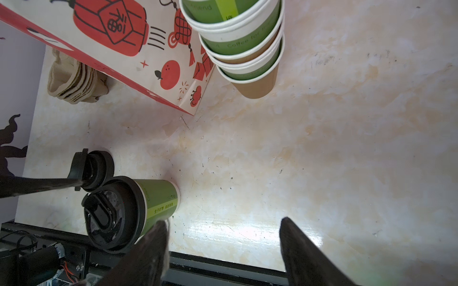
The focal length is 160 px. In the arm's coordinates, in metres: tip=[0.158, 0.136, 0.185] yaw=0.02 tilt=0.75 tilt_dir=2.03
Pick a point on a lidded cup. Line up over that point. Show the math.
Lidded cup: pixel (138, 212)
Where the gripper would land: (262, 191)
Error right in the image: about -0.140 m
Error up in the image: about -0.017 m
Image right, in the arm's axes = (cos(yaw), sin(yaw)) = (cos(0.02), sin(0.02)) = (1.000, 0.020)
Image up, in the arm's axes = (-sin(yaw), cos(yaw)) = (-0.020, 1.000)
Move = error right * image right + error up * image up = -0.140 * (1.000, 0.020) + (-0.017) * (-0.020, 1.000) = (-0.140, -0.020) m
Goal = tip + move = (0.158, 0.136) + (-0.140, -0.020) = (0.018, 0.116) m
Length of the move = sqrt((-0.140)^2 + (-0.020)^2) = 0.141 m
Lined up before the move (within 0.02 m)? 0.141 >= 0.02, so no
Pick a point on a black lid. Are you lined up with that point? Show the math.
Black lid: pixel (96, 170)
Where the gripper would land: (262, 191)
Error right in the image: about -0.346 m
Error up in the image: about 0.032 m
Image right, in the arm's axes = (cos(yaw), sin(yaw)) = (cos(0.02), sin(0.02)) = (1.000, 0.020)
Image up, in the arm's axes = (-sin(yaw), cos(yaw)) = (-0.020, 1.000)
Move = error right * image right + error up * image up = -0.346 * (1.000, 0.020) + 0.032 * (-0.020, 1.000) = (-0.347, 0.025) m
Goal = tip + move = (0.158, 0.136) + (-0.347, 0.025) = (-0.189, 0.161) m
Length of the move = sqrt((-0.347)^2 + 0.025^2) = 0.348 m
Lined up (within 0.02 m)? 0.348 >= 0.02, so no
